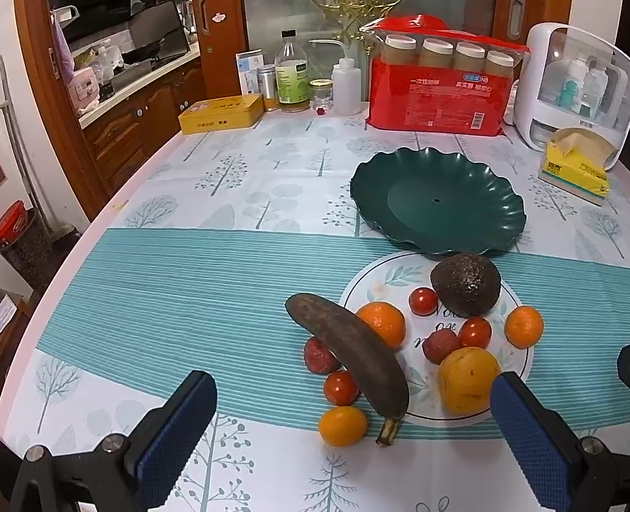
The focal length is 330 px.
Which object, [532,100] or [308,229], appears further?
[532,100]

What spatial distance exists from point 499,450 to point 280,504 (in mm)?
181

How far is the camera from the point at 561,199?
426 millimetres

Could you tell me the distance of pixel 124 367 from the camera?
0.934 feet

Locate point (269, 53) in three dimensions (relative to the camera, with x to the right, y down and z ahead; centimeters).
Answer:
(-12.7, -51.3, 70.5)

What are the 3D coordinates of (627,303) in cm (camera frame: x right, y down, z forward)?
(40.1, 5.2, 27.3)

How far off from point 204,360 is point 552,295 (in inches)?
15.00

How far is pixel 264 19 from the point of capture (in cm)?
63.9

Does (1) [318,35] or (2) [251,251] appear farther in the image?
(1) [318,35]

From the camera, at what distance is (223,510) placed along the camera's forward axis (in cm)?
18.9

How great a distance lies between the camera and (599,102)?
427mm

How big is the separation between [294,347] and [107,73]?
1669mm

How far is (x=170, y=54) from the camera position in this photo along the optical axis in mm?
1694

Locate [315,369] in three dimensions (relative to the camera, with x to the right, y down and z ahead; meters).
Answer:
(-0.001, 0.093, 0.258)

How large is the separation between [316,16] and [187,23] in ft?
5.809

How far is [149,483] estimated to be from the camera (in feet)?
0.197

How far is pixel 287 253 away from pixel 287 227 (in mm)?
46

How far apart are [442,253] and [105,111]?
149.8cm

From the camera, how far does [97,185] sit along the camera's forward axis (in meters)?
1.137

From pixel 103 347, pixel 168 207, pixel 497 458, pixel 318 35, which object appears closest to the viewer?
pixel 497 458

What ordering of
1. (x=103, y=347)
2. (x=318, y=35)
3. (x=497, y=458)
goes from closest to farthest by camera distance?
(x=497, y=458), (x=103, y=347), (x=318, y=35)

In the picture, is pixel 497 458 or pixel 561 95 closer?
pixel 497 458

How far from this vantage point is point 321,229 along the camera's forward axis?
40.1 centimetres
